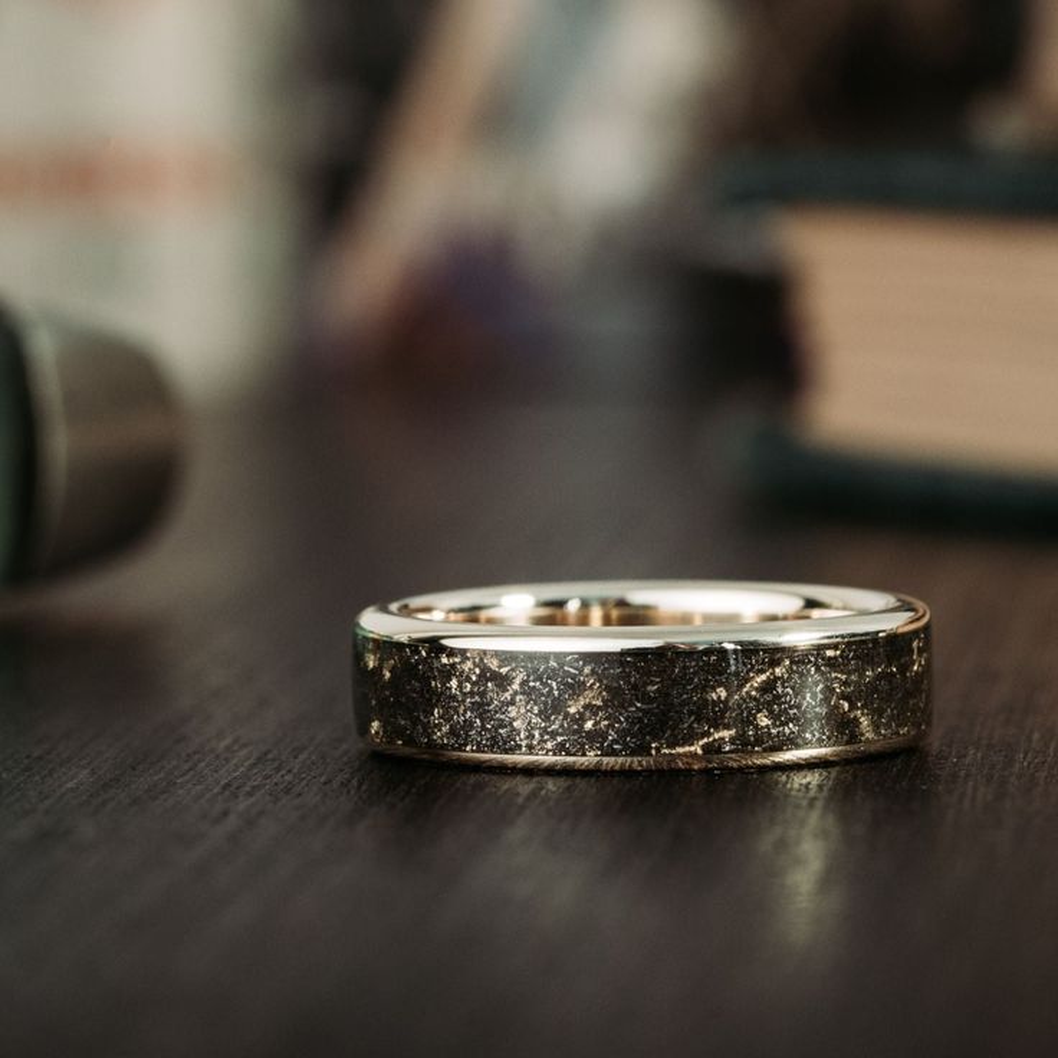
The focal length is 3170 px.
How far off is the blurred gray object near (89, 443) from whoever took this picture?
=> 18.0 cm
Depth reading at the ring near (643, 676)?
=> 12.9 cm
Between the point at (194, 752) and the point at (759, 200), which is at greater depth?
=> the point at (759, 200)
